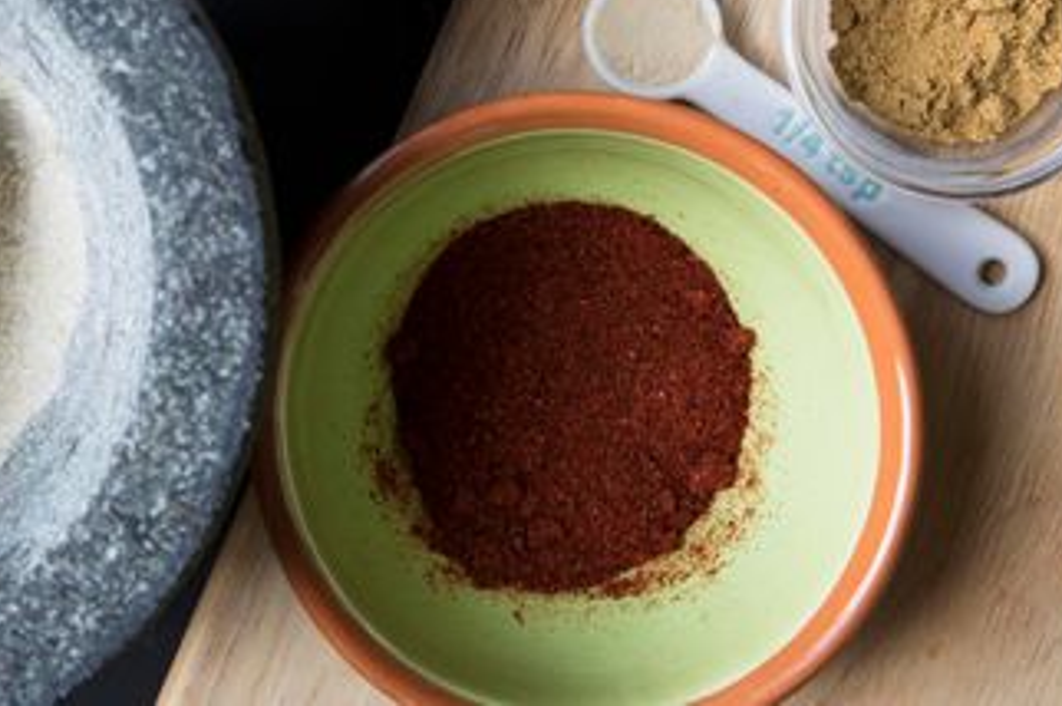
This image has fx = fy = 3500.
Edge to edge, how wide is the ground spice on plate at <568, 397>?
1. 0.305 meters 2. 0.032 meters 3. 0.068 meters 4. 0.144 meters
3
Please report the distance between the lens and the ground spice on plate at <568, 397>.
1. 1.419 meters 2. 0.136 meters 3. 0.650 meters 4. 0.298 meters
3
